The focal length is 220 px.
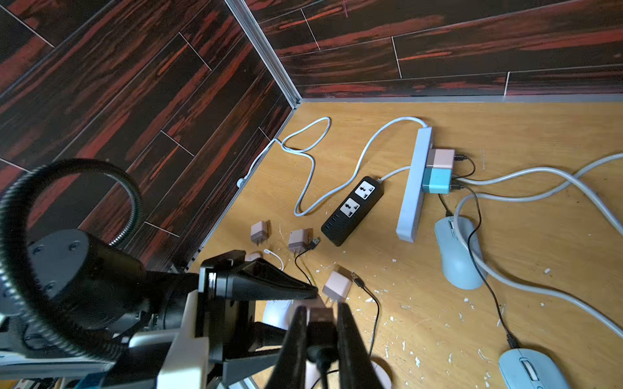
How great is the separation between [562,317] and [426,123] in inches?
15.68

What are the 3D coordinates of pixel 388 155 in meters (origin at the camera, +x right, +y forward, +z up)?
(0.180, 0.537, 0.086)

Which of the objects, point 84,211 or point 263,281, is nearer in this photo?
point 263,281

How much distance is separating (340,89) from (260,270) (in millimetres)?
677

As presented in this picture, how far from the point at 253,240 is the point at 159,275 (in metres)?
0.363

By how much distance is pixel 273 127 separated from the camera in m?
0.899

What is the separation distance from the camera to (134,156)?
1.933 ft

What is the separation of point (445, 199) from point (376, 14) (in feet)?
1.337

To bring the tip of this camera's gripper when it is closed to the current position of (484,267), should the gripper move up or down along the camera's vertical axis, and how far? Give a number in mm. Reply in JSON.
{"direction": "down", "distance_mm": 50}

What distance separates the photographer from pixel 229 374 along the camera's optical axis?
0.610 ft

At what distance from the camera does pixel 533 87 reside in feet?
1.424

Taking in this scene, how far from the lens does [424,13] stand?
0.437 metres

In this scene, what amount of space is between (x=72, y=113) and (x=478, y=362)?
882 mm

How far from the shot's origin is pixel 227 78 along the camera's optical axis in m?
0.719

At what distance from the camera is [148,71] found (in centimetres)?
56.9

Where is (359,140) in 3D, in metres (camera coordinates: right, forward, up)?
(0.124, 0.610, 0.136)

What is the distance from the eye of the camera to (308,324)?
3.20 inches

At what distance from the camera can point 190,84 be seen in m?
0.647

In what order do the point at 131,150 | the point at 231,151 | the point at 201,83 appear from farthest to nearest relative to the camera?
the point at 231,151
the point at 201,83
the point at 131,150

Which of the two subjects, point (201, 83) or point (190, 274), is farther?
point (201, 83)

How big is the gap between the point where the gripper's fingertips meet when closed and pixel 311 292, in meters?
0.119

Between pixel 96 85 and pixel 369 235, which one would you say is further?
pixel 96 85

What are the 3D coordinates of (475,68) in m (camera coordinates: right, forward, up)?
(0.344, 0.466, 0.247)

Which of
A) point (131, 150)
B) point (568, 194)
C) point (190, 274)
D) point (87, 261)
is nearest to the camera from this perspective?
point (87, 261)

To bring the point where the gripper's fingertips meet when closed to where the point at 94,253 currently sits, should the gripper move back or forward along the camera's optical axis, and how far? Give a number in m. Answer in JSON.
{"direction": "forward", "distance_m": 0.063}

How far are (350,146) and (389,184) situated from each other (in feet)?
0.568

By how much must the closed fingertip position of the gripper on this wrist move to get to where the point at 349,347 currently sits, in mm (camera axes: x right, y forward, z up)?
(6, -28, 7)
